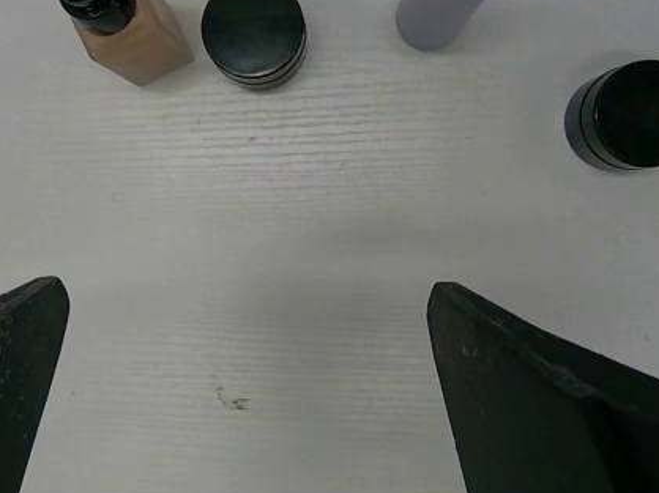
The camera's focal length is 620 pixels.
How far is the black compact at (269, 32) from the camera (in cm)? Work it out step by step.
True size ≈ 4.5 cm
Endpoints: (201, 32), (306, 32)
Apparent size = 306 - 201 = 105 px
Depth = focal length × true size / apparent size = 620 × 4.5 / 105 = 26.6 cm
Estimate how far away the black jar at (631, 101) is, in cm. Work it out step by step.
True size ≈ 4.3 cm
Endpoints: (624, 65), (645, 167)
Apparent size = √((645 - 624)² + (167 - 65)²) = 104 px
Depth = focal length × true size / apparent size = 620 × 4.3 / 104 = 25.6 cm
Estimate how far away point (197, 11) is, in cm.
29.5
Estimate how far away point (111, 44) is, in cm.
23.5
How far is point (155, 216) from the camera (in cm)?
30.1
